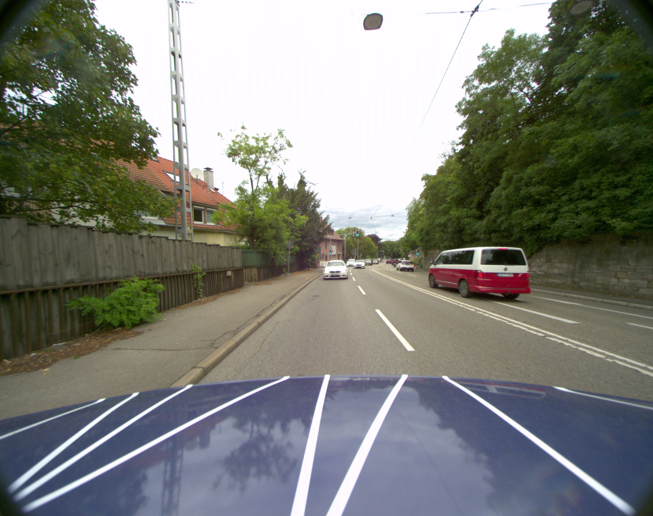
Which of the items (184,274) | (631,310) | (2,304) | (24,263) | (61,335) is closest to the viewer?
(2,304)

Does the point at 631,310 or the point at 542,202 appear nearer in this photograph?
the point at 631,310

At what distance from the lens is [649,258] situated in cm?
835

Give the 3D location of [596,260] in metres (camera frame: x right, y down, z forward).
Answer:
(11.76, 0.01, 10.02)

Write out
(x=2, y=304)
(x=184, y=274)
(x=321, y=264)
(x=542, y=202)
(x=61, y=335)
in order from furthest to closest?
(x=321, y=264) → (x=542, y=202) → (x=184, y=274) → (x=61, y=335) → (x=2, y=304)

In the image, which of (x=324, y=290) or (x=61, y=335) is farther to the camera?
(x=324, y=290)

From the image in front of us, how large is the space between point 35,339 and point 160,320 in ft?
7.28

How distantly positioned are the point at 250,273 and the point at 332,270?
23.5ft

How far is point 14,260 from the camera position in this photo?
128 inches

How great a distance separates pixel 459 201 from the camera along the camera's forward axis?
778 inches

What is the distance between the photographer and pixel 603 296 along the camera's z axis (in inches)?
381

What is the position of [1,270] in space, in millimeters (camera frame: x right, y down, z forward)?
(-4461, 137, 3134)

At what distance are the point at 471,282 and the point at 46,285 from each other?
415 inches

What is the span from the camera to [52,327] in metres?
3.69

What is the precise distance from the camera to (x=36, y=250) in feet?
11.5

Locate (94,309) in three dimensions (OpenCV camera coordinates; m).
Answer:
(-4.27, 0.89, 4.19)

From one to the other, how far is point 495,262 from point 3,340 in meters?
10.4

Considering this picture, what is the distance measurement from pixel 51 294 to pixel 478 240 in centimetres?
2274

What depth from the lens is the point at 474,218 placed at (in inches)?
706

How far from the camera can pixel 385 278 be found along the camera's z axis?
2037cm

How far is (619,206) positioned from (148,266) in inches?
607

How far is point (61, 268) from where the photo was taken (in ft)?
12.5

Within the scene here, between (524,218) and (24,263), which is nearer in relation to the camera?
(24,263)
